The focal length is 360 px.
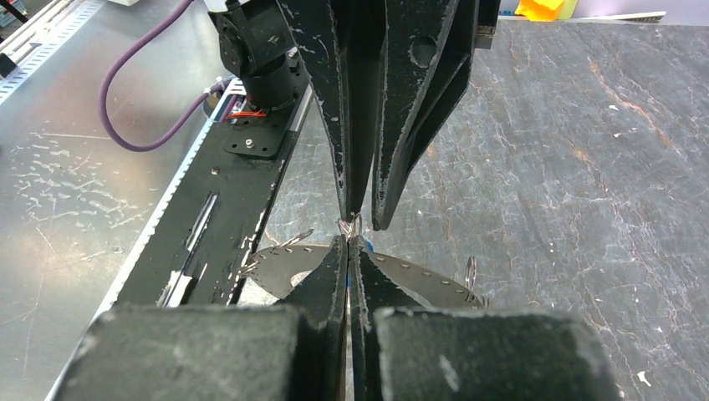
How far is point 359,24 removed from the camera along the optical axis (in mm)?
120

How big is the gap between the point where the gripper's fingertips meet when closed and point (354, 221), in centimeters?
1.3

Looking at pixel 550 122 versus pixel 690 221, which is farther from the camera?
pixel 550 122

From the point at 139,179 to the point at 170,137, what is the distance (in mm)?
65

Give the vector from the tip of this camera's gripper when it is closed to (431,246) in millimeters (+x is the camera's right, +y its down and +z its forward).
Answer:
(81, 28, 212)

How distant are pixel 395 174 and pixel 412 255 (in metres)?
0.231

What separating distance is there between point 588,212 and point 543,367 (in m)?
0.406

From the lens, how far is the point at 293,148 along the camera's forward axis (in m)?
0.448

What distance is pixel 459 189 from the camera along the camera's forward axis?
39.5 cm

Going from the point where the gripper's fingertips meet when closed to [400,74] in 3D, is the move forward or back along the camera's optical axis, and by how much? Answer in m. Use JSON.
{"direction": "back", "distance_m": 0.037}

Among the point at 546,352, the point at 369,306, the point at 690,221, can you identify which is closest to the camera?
the point at 546,352

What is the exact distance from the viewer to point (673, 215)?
359mm

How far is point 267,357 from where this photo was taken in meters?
0.031

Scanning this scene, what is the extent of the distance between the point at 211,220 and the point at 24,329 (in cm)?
19.6

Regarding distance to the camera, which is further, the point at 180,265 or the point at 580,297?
the point at 180,265

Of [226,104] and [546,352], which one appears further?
[226,104]

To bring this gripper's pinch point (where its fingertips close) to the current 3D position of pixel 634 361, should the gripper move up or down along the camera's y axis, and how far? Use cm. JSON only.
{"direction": "down", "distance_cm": 11.4}

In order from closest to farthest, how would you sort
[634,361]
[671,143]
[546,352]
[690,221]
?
[546,352]
[634,361]
[690,221]
[671,143]

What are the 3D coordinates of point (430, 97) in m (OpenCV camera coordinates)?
(0.030, -0.041, 0.142)

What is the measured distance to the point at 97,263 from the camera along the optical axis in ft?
1.235

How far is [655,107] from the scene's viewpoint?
438 millimetres

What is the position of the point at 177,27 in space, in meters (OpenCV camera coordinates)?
(-0.300, -0.298, 0.615)

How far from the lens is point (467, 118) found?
0.452 metres

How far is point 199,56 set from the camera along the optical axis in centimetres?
56.7

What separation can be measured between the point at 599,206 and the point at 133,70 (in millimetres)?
660

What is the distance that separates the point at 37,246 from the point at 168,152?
0.171 m

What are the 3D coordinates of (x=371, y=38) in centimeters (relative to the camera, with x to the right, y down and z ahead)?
(0.7, -6.0, 13.2)
